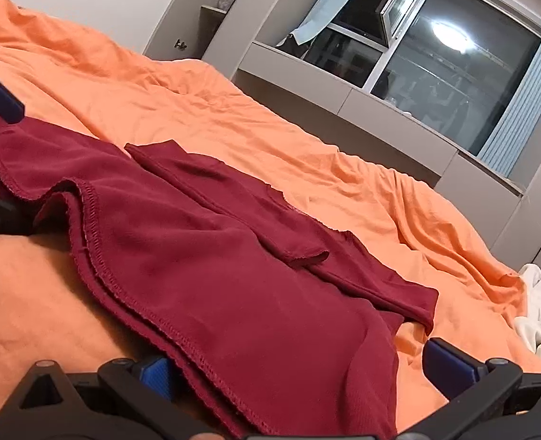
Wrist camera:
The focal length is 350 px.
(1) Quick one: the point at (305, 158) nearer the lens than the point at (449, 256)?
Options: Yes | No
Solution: No
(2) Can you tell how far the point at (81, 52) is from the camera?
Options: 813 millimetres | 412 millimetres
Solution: 813 millimetres
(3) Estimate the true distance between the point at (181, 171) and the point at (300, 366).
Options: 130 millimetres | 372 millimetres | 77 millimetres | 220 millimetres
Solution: 372 millimetres
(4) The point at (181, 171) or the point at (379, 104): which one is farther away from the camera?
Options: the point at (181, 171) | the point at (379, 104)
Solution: the point at (379, 104)
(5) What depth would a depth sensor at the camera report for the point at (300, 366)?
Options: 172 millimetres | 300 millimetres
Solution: 172 millimetres
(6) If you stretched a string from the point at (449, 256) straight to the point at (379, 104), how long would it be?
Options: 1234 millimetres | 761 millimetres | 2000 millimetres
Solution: 1234 millimetres
